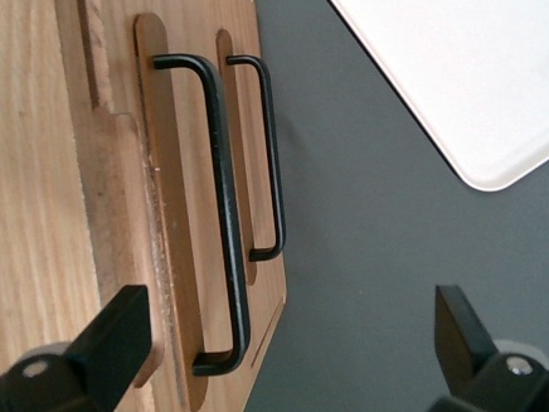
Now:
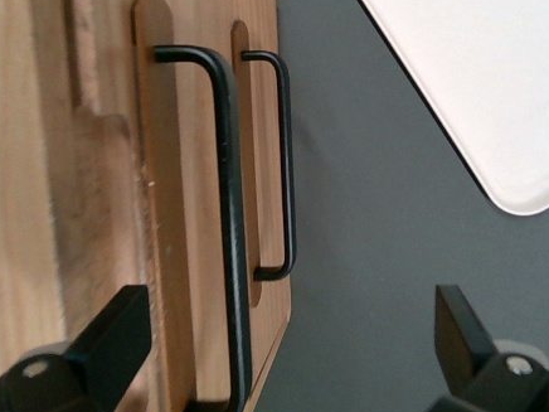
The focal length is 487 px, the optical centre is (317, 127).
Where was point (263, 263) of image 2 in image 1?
[257, 246]
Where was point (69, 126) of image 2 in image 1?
[91, 123]
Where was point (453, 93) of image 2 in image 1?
[422, 84]
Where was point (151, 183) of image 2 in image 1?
[157, 169]
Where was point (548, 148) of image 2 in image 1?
[510, 128]
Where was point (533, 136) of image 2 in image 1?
[496, 119]
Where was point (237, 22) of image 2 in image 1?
[221, 31]
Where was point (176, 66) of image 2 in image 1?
[172, 72]
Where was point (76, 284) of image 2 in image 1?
[103, 248]
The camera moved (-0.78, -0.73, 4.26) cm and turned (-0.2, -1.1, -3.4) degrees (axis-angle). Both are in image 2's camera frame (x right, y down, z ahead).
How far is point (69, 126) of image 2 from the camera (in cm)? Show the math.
Match in image 1: (91, 123)
Lens distortion: small
With the camera's turn undone = (91, 123) rotated by (0.2, 1.1, 3.4) degrees = (103, 108)
Parallax in x = 103 - 69 = 34 px
Pixels from centre = 103 - 317 = -214 px
Depth = (focal length · move right - pixels from centre · move ahead) / parallax = (487 · (-0.78) - (-214) · 4.26) / 34 = (-379.86 - (-911.64)) / 34 = 531.78 / 34 = 15.6 cm
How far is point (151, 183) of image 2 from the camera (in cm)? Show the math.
Match in image 1: (157, 169)
Lens distortion: small
With the camera's turn undone = (157, 169) rotated by (0.2, 1.1, 3.4) degrees = (165, 158)
Parallax in y = 158 - 183 = -25 px
Pixels from centre = 158 - 127 = 31 px
Depth = (focal length · move down - pixels from centre · move ahead) / parallax = (487 · (-0.73) - 31 · 4.26) / (-25) = (-355.51 - 132.06) / (-25) = -487.57 / (-25) = 19.5 cm
